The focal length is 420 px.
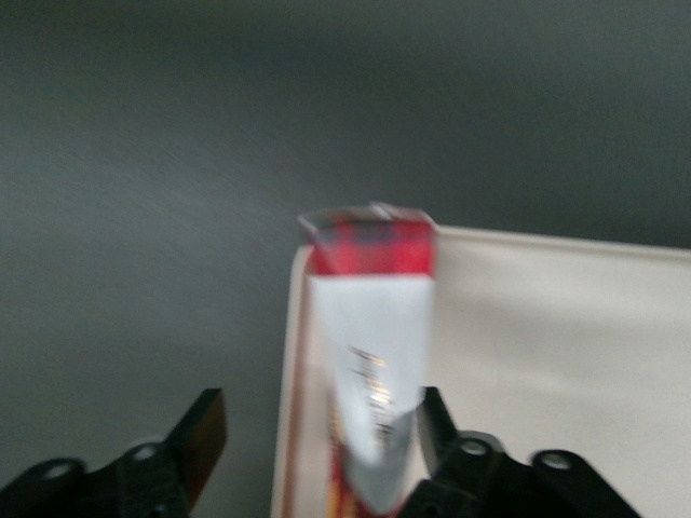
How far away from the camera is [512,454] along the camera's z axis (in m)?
0.243

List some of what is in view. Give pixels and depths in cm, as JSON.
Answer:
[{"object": "box", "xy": [373, 324], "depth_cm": 14.6}]

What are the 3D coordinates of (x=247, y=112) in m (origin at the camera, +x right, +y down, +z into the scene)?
(-0.060, -0.090, 0.249)

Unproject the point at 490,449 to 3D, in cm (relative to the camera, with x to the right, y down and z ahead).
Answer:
(3.7, 4.8, 10.9)

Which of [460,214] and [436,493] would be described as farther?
[460,214]

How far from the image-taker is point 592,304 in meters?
0.241

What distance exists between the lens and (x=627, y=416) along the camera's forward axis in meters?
0.240

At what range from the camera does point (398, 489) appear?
157 mm

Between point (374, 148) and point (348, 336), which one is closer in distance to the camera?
point (348, 336)

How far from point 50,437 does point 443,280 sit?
0.259 meters

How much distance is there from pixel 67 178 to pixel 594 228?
31.6cm

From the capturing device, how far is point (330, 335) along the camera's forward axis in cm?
15.1

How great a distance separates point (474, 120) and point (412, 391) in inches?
6.66

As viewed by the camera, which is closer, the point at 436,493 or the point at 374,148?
the point at 436,493

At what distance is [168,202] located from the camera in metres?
0.251

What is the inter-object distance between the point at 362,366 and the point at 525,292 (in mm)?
140

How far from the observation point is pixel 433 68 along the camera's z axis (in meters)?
0.244

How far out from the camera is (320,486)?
24.9cm
